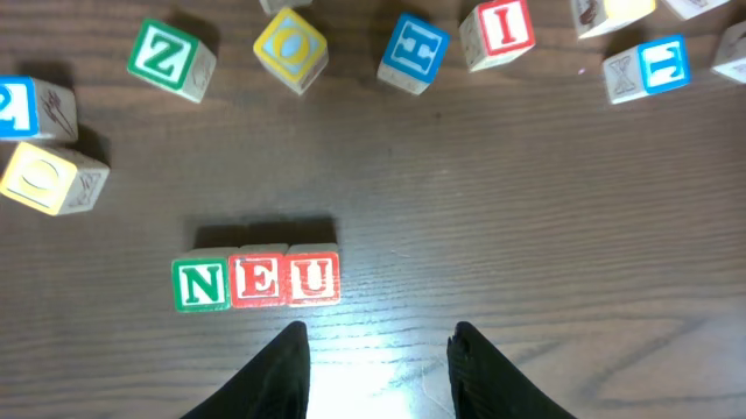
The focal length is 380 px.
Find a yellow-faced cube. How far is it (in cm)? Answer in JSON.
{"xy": [291, 52], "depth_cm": 20.2}
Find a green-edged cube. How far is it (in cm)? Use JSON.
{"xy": [201, 267], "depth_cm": 20.7}
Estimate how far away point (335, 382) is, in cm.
25.2
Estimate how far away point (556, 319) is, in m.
0.264
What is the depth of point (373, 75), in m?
0.236
